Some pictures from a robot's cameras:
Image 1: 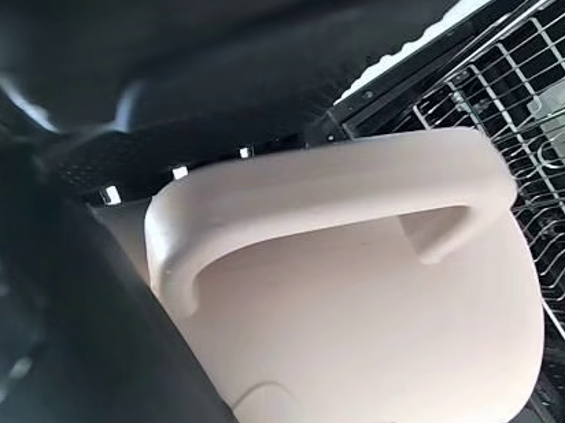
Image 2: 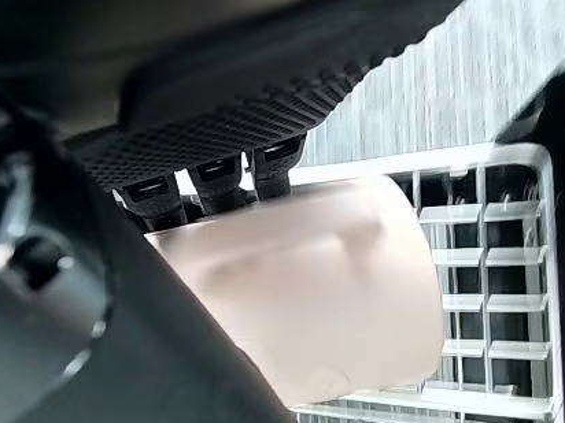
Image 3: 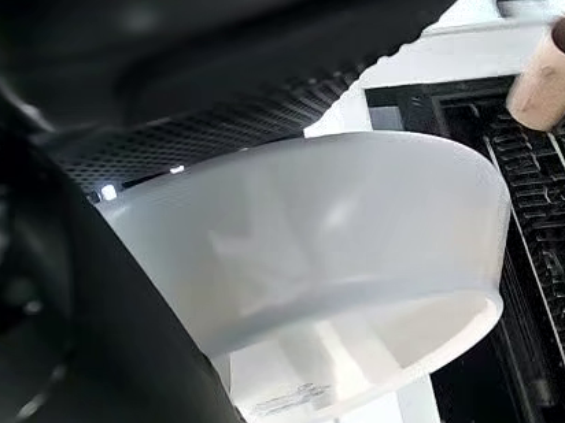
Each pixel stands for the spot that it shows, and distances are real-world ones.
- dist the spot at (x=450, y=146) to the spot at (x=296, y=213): 4.4cm
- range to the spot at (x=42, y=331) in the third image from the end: 5.2cm
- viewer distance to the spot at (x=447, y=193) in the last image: 10.3cm
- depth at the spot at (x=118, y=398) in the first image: 5.8cm
